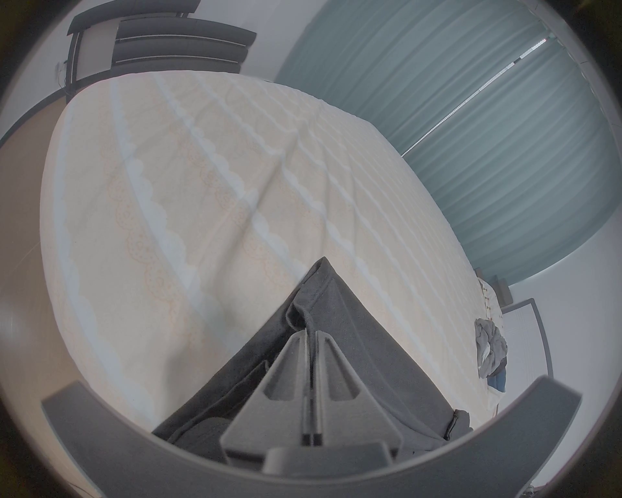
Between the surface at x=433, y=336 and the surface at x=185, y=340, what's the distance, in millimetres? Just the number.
346
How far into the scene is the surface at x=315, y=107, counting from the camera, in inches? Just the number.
16.2
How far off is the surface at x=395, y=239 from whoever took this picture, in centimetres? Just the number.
28.6
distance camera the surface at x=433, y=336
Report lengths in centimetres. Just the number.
23.4
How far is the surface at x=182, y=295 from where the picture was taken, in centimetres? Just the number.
8.7
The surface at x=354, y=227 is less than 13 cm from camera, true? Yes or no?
no
